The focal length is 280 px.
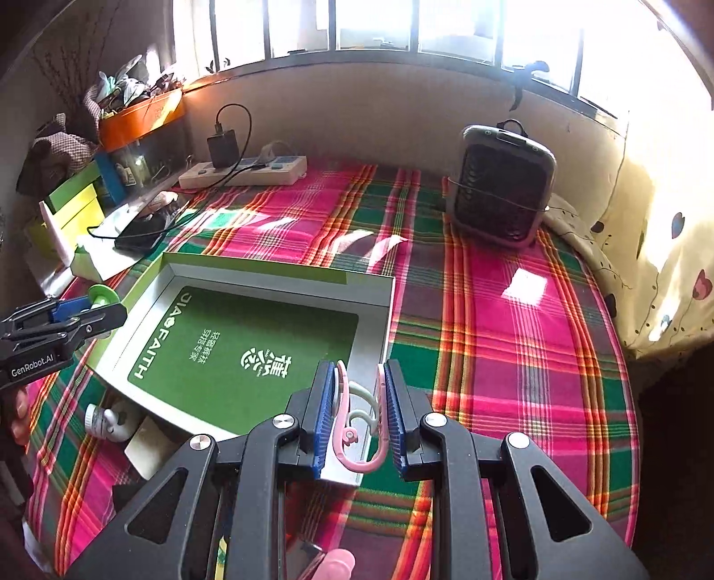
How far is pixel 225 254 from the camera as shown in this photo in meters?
0.29

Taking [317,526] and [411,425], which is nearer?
[411,425]

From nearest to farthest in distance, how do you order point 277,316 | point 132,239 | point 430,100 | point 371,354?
point 371,354 → point 277,316 → point 132,239 → point 430,100

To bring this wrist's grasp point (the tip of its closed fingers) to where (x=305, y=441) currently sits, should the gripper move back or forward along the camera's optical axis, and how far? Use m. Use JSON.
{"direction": "back", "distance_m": 0.059}

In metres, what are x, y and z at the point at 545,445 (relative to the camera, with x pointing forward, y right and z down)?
(0.145, 0.141, 0.108)

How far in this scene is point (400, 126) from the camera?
0.40 meters

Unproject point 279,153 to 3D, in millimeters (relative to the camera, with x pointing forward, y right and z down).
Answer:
(440, -138, -267)

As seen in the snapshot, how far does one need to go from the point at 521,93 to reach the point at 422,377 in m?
0.44

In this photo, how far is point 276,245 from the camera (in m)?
0.29

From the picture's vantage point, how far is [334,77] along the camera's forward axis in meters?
0.36

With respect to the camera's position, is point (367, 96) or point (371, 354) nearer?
point (371, 354)

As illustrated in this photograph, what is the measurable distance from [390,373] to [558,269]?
0.31 metres

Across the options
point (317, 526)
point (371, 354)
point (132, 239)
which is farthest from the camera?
point (132, 239)

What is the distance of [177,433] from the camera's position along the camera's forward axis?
0.459ft

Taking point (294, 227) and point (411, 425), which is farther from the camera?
point (294, 227)

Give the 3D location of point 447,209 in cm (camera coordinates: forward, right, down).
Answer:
(31.2, 11.3, -11.1)

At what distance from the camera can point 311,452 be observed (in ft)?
0.22

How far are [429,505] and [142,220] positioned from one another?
1.580 ft

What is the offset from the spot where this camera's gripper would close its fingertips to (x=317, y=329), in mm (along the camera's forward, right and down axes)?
(88, -31, -13)

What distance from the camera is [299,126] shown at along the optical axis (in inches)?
17.62

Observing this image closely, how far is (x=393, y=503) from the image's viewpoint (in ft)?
0.43

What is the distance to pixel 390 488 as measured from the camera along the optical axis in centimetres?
13.9

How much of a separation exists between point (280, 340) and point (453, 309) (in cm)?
15.0

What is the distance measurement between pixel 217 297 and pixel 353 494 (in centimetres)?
20.5

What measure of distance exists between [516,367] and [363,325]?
13.3 centimetres

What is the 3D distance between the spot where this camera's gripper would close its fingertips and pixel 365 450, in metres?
0.06

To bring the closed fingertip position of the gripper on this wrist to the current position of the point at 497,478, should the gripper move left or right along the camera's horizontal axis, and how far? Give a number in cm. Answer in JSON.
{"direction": "right", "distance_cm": 3.9}
